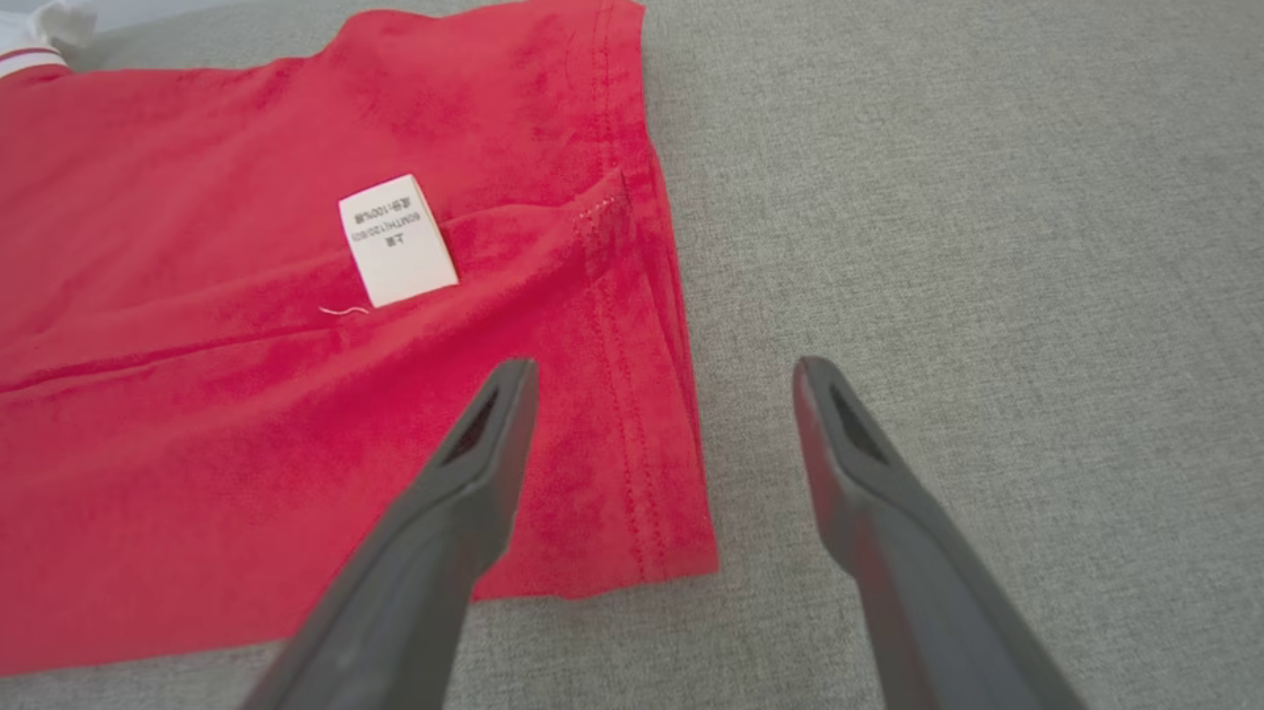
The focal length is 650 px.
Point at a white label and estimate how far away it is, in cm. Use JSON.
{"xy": [393, 237], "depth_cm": 17.7}
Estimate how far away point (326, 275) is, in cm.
19.0
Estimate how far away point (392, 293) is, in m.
0.181
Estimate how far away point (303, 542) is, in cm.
15.8
